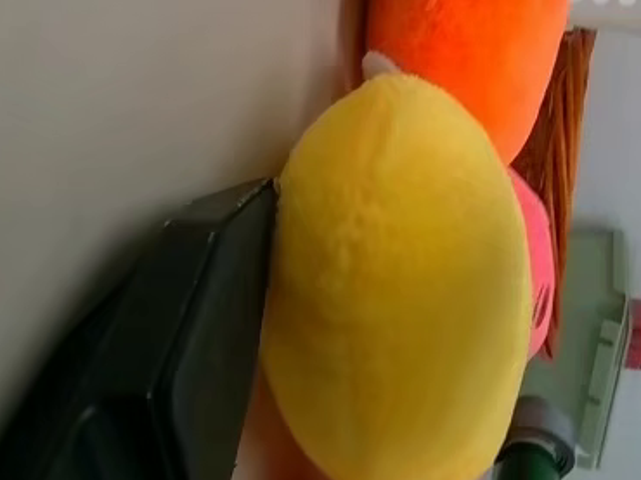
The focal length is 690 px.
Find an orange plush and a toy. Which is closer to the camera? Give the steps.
Orange plush: at (472, 19), depth ≈ 14.8 cm
Toy: at (397, 305), depth ≈ 9.6 cm
Compare the depths: 9.6 < 14.8
Closer to the camera: toy
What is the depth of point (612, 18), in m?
0.39
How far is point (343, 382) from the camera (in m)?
0.10
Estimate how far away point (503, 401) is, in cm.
10.7
